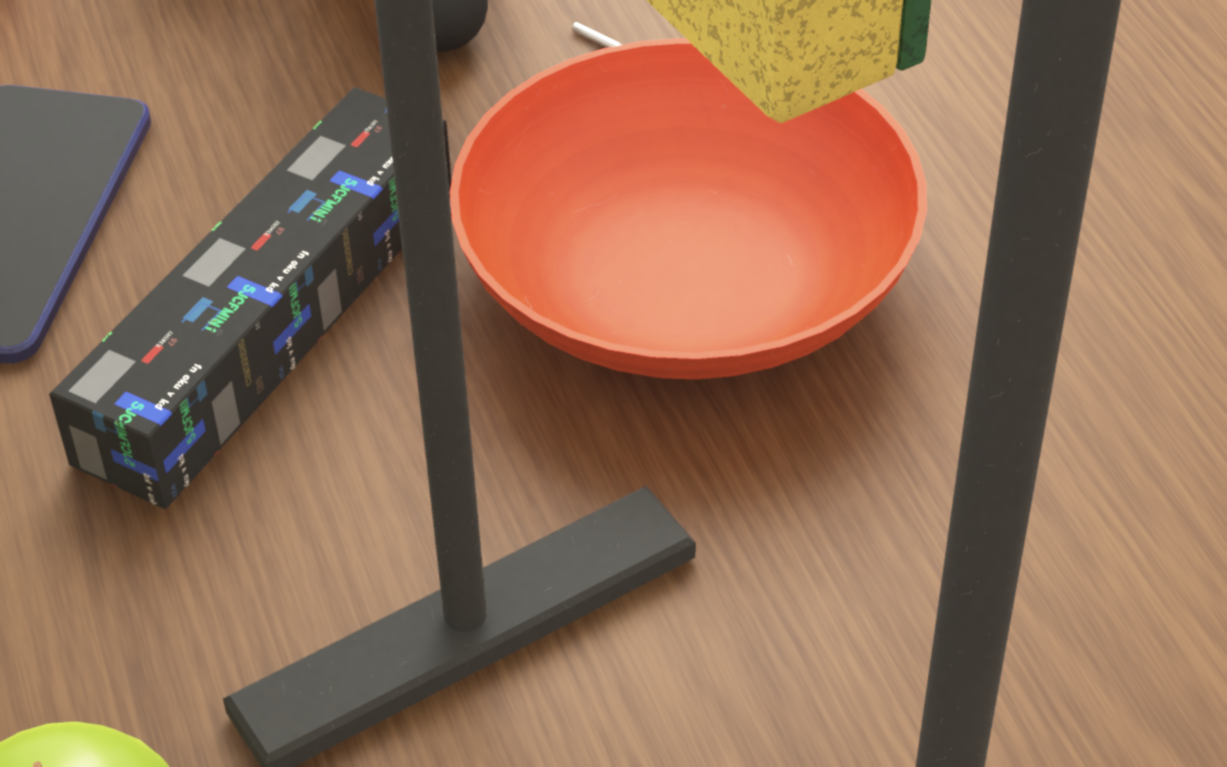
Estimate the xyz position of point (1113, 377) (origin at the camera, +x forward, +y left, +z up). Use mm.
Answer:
(835, -180, 2)

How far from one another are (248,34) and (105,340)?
222 millimetres

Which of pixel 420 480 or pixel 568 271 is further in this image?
pixel 568 271

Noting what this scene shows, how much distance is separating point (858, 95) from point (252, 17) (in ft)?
0.90

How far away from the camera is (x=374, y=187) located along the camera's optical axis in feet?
2.80

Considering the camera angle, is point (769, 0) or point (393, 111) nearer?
point (769, 0)

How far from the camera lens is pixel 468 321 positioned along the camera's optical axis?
33.84 inches

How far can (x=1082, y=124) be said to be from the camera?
1.143ft

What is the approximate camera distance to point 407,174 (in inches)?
23.81

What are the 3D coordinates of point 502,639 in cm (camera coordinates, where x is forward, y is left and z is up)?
(74.6, 3.6, -8.2)

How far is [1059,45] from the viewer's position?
337 millimetres

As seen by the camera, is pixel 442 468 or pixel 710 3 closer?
pixel 710 3

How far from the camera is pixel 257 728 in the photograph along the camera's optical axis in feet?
2.37

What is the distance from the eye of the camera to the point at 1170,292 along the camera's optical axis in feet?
2.83

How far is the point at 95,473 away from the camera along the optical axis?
0.81m

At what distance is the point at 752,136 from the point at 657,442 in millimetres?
151

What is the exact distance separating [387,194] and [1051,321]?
20.02 inches
